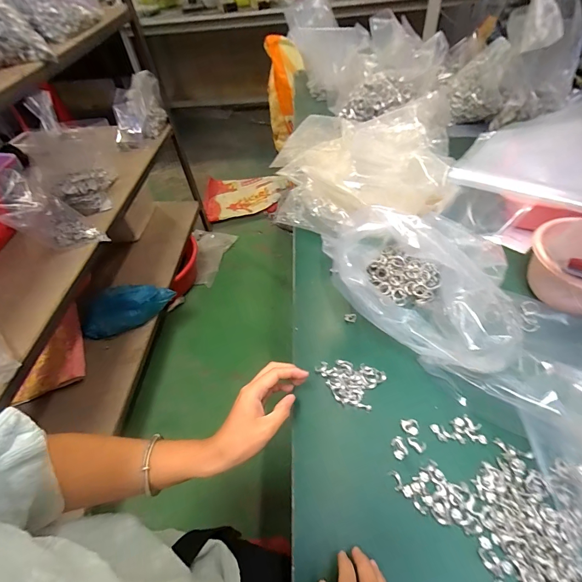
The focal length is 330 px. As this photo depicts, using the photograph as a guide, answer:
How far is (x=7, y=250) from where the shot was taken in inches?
33.25

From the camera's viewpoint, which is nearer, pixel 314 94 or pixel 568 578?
pixel 568 578

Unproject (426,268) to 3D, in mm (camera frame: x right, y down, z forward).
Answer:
(225, -37, 549)

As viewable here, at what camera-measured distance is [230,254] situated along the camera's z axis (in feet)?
5.494

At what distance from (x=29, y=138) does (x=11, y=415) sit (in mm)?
1388

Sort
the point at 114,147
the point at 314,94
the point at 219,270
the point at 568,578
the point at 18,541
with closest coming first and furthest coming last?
the point at 18,541 < the point at 568,578 < the point at 314,94 < the point at 114,147 < the point at 219,270

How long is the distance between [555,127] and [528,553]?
677 mm

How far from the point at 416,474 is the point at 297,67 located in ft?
4.556

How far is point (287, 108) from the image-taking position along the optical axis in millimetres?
1377

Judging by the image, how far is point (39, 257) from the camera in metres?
0.851

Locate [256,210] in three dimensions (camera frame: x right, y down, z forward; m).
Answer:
(-0.192, -0.451, 1.853)

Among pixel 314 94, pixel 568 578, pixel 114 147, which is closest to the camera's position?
pixel 568 578

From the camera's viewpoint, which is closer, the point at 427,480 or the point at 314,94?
the point at 427,480

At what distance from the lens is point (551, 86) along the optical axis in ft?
2.522

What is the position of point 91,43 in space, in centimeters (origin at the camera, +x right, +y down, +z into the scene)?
(-50.2, -62.3, 82.9)

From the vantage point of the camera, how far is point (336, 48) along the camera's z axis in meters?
0.986

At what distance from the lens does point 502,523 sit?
13.03 inches

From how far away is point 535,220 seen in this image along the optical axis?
1.780 feet

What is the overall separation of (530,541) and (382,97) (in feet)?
3.043

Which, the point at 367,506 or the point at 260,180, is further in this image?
the point at 260,180

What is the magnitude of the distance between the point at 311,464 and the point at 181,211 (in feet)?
4.699

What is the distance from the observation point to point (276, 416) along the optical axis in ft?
1.205

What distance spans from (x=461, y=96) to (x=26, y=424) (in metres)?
1.039
